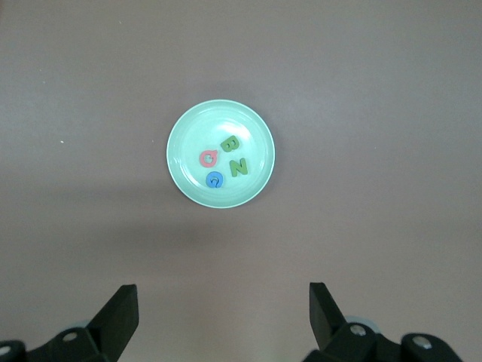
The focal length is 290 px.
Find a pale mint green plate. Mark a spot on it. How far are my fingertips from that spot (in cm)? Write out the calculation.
Where the fingertips would meet: pixel (223, 288), depth ≈ 16.4 cm
Pale mint green plate: pixel (224, 127), depth ≈ 54.4 cm
Ahead = object depth − fingertip depth = 54.4 − 16.4 = 38.0 cm
Right of the fingertips ≈ -2.3 cm
Down from the fingertips ≈ -16.1 cm
Total distance = √(ahead² + right² + down²) = √(38.0² + (-2.3)² + (-16.1)²) = 41.3 cm
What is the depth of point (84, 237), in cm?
57.2
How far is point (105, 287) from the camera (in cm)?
58.6
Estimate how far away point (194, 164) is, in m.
0.551
